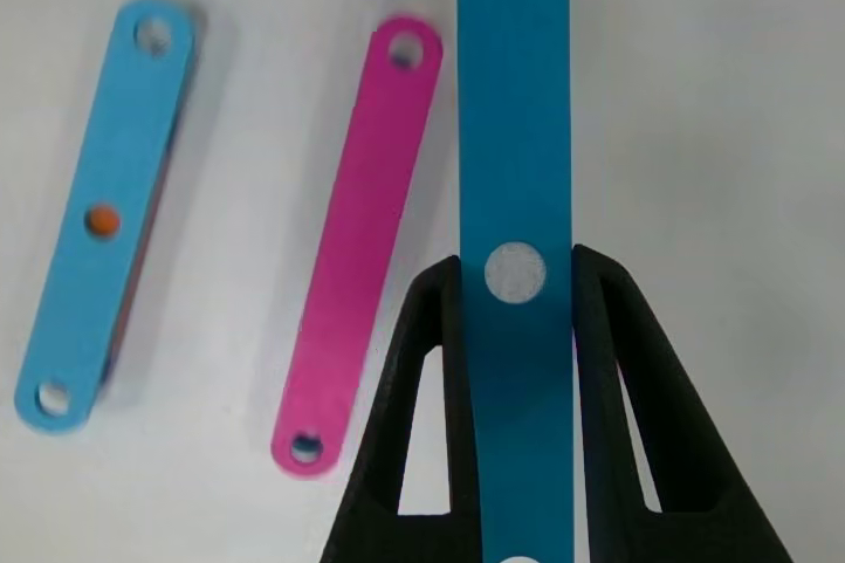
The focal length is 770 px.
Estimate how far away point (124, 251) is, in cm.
20.4
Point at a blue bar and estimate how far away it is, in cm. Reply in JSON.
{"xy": [512, 117], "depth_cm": 13.4}
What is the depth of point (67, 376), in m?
0.206
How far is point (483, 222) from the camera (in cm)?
13.4
